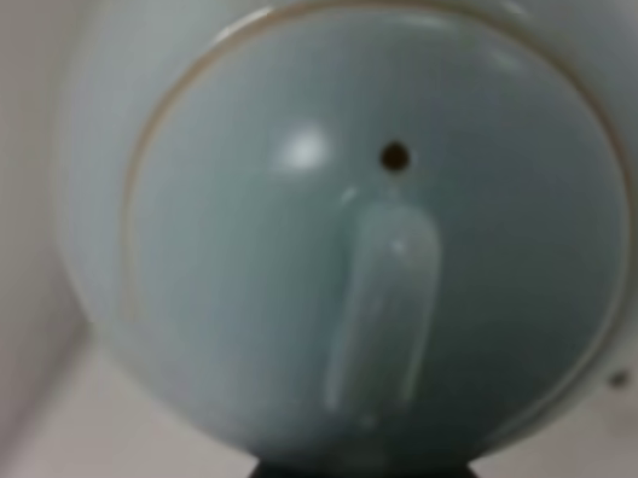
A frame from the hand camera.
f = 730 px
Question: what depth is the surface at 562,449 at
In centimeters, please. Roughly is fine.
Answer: The surface at 562,449 sits about 31 cm away.

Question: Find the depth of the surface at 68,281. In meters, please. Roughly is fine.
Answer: Maybe 0.48 m.

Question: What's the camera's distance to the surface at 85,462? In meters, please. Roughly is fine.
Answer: The depth is 0.50 m.

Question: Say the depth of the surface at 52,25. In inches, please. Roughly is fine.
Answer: Approximately 15 in.

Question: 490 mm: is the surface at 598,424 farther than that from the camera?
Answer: Nope.

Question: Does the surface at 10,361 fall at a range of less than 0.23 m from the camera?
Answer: Nope.

